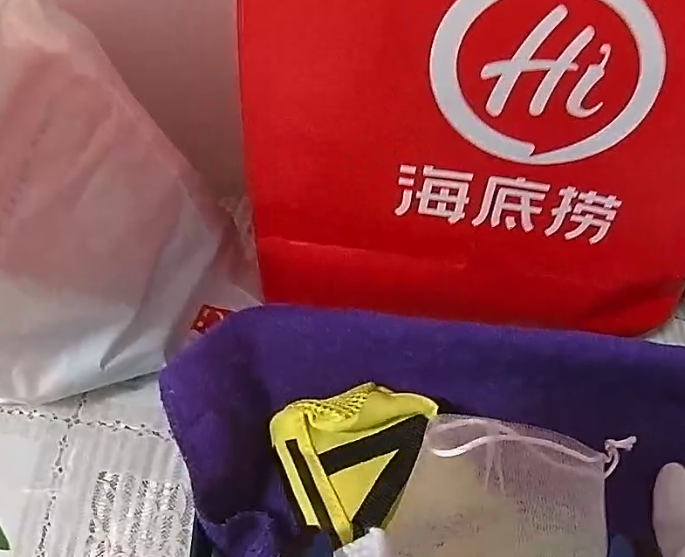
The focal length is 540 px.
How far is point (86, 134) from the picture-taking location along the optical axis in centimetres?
18.5

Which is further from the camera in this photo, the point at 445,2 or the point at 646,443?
the point at 646,443

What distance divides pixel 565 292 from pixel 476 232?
60mm

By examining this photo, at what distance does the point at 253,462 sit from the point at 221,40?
0.734 feet

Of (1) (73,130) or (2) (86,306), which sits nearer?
(1) (73,130)

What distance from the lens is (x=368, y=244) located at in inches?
9.81

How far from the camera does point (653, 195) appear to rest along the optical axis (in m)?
0.203

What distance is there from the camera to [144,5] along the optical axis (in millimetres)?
268

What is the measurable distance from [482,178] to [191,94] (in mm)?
183

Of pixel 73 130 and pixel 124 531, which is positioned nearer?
pixel 73 130

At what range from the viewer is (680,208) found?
205mm

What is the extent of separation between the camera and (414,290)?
261 mm

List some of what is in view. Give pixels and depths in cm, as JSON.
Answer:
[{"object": "purple towel", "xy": [568, 395], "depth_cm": 24.1}, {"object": "red paper bag", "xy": [524, 81], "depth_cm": 17.9}]

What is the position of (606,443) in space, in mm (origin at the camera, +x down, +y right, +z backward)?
(78, 127, -228)

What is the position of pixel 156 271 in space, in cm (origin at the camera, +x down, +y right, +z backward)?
(-0.7, -8.6, -23.9)

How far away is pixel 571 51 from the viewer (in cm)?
16.6

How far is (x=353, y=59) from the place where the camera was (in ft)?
0.605

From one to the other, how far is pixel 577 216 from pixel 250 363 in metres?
0.156
